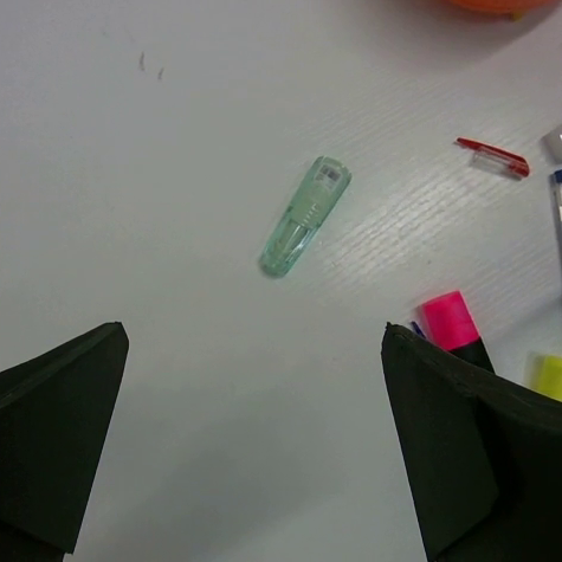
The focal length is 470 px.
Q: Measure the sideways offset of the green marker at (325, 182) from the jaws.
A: Should be 4.4 centimeters to the right.
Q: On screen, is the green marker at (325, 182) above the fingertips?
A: Yes.
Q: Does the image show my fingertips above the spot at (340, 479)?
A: Yes.
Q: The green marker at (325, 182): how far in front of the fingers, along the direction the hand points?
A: Looks like 16.1 centimeters.
